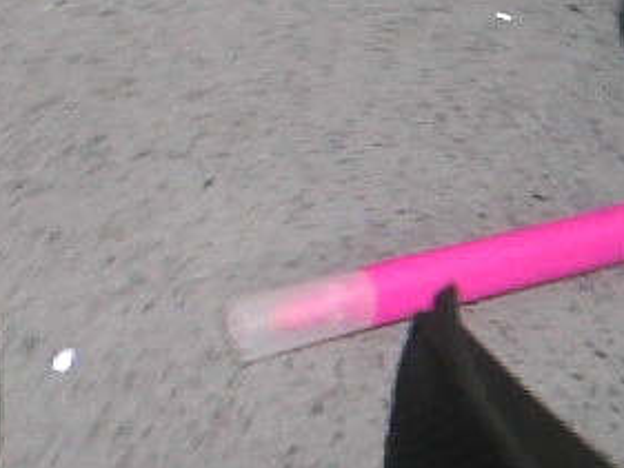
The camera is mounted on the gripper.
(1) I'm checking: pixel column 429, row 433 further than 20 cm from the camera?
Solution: nope
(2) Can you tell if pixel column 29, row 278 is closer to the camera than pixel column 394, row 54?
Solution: yep
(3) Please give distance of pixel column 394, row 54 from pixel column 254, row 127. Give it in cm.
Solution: 6.1
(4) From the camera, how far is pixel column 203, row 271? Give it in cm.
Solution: 28.4
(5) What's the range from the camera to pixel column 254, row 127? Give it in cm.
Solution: 31.6
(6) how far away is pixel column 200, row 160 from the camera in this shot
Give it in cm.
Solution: 30.4
